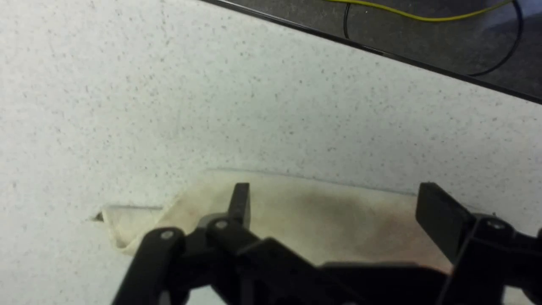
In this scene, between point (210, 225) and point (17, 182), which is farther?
point (17, 182)

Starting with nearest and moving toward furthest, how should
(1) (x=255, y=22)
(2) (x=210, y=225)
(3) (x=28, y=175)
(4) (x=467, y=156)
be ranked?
(2) (x=210, y=225)
(1) (x=255, y=22)
(4) (x=467, y=156)
(3) (x=28, y=175)

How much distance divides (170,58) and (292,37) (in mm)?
86

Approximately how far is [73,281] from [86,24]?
234 mm

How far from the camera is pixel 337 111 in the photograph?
0.734 feet

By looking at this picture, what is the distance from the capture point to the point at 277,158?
9.43 inches

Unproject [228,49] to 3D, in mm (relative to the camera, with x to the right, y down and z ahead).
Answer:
(-30, -71, 213)

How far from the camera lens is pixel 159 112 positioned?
0.761 feet

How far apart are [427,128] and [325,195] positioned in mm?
89

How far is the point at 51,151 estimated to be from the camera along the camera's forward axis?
24.8cm

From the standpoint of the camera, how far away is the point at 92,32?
215 millimetres

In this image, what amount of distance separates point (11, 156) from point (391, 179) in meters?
0.304

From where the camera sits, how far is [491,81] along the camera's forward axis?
1.043 metres

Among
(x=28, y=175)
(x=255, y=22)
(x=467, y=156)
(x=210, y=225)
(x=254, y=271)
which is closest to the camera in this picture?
(x=254, y=271)

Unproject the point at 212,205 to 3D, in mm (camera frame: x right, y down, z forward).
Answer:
(-45, 40, 237)

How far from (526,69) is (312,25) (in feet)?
2.351

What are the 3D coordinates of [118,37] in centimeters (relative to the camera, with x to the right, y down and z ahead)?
(-10.7, -8.0, 21.5)

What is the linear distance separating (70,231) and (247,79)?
0.209 metres

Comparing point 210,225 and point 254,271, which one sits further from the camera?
point 210,225

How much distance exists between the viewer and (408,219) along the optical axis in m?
0.244

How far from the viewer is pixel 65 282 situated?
0.296 m

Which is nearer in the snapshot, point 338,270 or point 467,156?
point 338,270

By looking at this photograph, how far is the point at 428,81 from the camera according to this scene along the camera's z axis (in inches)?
8.39
